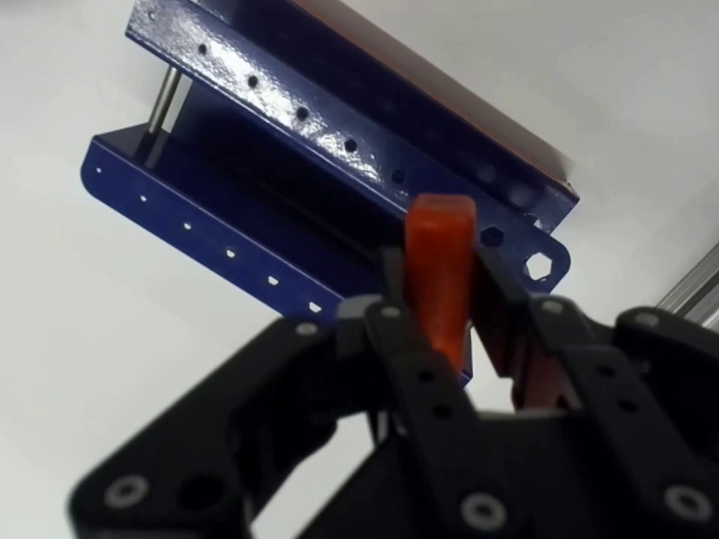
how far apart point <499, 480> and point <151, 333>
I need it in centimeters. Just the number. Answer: 36.3
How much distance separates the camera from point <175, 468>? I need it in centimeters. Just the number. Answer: 8.0
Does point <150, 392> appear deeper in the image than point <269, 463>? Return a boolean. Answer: true
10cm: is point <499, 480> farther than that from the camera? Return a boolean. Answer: false
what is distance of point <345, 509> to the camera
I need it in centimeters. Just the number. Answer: 7.8
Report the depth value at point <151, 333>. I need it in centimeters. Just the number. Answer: 39.4
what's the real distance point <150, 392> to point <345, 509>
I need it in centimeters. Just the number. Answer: 37.6
